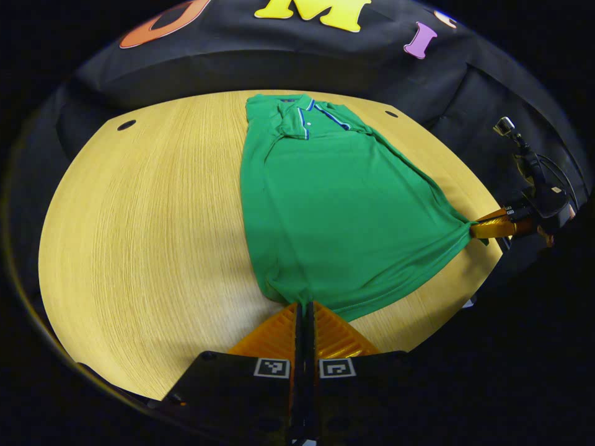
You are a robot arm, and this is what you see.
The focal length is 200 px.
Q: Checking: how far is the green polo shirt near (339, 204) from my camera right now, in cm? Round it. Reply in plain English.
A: The green polo shirt near (339, 204) appears at a camera distance of 24 cm.
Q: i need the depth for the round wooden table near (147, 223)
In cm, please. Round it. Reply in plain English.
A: In this image, the depth of the round wooden table near (147, 223) is roughly 19 cm.
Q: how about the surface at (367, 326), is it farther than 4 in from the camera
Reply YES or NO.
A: YES
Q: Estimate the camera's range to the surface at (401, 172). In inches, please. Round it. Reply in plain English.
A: The z-distance from the camera to the surface at (401, 172) is 12 in.
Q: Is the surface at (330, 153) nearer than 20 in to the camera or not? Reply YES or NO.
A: YES
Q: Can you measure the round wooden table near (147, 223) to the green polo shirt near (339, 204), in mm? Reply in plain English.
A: The 3D distance between the round wooden table near (147, 223) and the green polo shirt near (339, 204) comes to 238 mm.
